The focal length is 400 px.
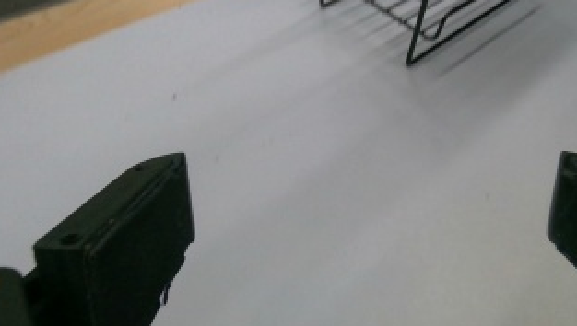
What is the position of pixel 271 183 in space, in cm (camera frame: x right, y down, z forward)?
(-1.0, 1.3, 25.8)

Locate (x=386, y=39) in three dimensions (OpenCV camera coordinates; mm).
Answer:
(87, -110, 344)

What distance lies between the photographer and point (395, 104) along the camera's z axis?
298 millimetres

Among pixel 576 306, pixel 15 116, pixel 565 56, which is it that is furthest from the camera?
pixel 565 56

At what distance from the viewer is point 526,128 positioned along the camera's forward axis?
28.4 cm

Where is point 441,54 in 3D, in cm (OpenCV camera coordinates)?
(13.3, -9.5, 33.4)

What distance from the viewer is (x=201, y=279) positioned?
0.222 meters

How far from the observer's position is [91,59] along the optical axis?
12.83 inches

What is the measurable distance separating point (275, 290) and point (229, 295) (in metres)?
0.024

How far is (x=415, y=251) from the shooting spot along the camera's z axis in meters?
0.229

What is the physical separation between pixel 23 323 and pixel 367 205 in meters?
0.209

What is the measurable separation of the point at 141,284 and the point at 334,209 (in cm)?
17.9

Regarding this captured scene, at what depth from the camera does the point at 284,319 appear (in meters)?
0.209

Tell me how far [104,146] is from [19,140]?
0.181 feet

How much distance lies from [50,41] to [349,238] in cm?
31.7

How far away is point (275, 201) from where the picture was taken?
0.250 meters

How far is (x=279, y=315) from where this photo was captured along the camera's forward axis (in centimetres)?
21.0

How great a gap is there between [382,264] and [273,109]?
0.135m

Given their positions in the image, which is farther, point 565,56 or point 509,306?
point 565,56

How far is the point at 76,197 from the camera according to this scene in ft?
0.829

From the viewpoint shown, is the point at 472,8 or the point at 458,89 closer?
the point at 458,89

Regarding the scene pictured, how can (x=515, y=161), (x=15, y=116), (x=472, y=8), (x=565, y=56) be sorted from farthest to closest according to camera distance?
(x=472, y=8) > (x=565, y=56) > (x=15, y=116) > (x=515, y=161)
